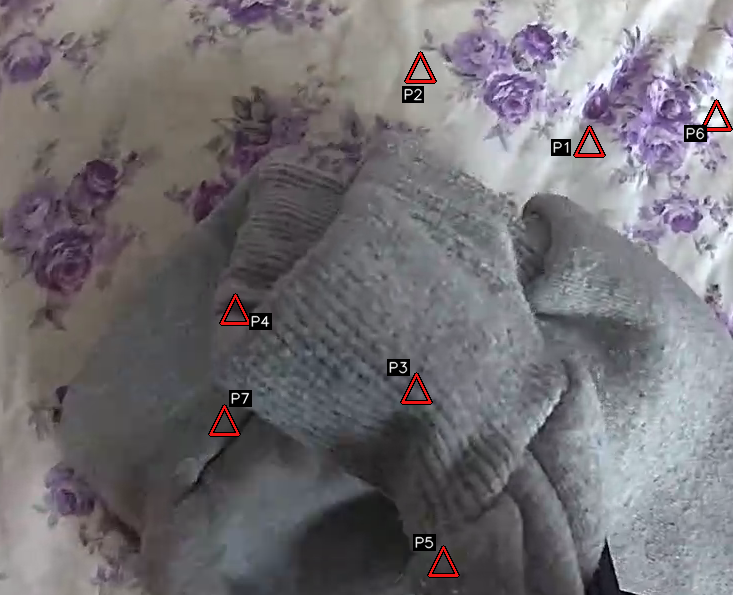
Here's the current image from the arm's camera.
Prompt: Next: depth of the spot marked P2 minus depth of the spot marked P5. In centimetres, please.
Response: Approximately 12.0 centimetres.

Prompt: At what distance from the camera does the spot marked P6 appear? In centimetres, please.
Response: Approximately 24.6 centimetres.

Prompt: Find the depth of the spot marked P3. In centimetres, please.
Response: Approximately 9.9 centimetres.

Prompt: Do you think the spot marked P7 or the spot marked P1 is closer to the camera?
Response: The spot marked P7.

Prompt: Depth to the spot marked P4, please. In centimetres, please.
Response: Approximately 11.7 centimetres.

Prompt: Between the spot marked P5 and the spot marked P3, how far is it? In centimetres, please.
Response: Approximately 2.8 centimetres.

